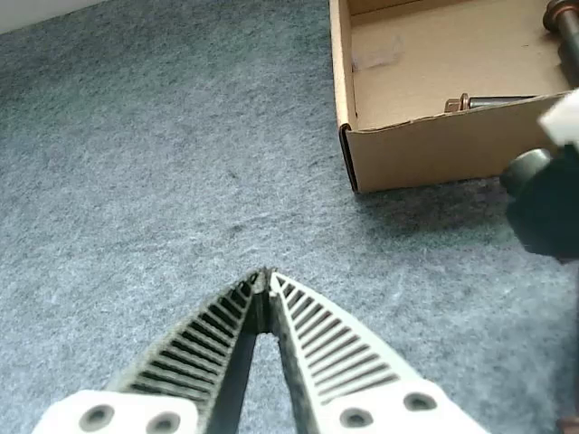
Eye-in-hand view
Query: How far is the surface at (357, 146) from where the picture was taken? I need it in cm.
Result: It's 17.8 cm away.
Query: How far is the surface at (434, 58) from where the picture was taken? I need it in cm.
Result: It's 24.3 cm away.
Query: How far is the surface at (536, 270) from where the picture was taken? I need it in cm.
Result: It's 16.8 cm away.
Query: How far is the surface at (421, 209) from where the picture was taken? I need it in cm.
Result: It's 19.7 cm away.
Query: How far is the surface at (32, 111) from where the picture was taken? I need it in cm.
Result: It's 33.9 cm away.
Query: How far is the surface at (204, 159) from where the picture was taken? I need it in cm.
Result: It's 25.5 cm away.
